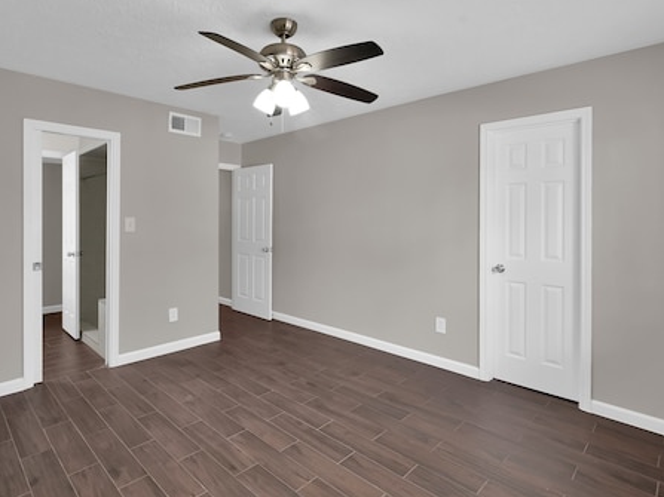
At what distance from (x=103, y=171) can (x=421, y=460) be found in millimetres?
4469

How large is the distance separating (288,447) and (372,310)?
6.57 ft

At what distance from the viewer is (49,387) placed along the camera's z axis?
2915mm

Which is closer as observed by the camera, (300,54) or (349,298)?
(300,54)

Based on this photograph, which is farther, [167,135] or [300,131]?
[300,131]

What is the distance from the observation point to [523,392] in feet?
10.6

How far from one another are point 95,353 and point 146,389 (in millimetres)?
1132

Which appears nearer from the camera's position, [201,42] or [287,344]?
[201,42]

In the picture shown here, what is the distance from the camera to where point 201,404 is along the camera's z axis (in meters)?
2.80

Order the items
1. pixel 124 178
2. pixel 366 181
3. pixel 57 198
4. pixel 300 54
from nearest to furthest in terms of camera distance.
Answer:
pixel 300 54 → pixel 124 178 → pixel 366 181 → pixel 57 198

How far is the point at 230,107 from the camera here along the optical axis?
12.2ft

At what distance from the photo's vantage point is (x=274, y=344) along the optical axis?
4.15 metres

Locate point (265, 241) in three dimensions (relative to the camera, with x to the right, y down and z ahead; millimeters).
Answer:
(-922, -113, 5092)

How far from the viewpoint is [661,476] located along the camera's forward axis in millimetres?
2294

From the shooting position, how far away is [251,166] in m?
5.26

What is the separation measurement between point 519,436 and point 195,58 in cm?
328

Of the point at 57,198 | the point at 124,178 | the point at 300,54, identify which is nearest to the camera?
the point at 300,54

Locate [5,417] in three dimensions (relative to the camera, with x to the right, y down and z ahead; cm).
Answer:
(-221, 114, 248)

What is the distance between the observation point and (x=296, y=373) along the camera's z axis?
3433 millimetres

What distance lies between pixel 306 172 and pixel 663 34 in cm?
324

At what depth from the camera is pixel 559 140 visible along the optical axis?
301 centimetres

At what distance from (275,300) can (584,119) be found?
3786 mm

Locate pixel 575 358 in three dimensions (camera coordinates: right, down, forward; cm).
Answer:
(176, 79, 307)
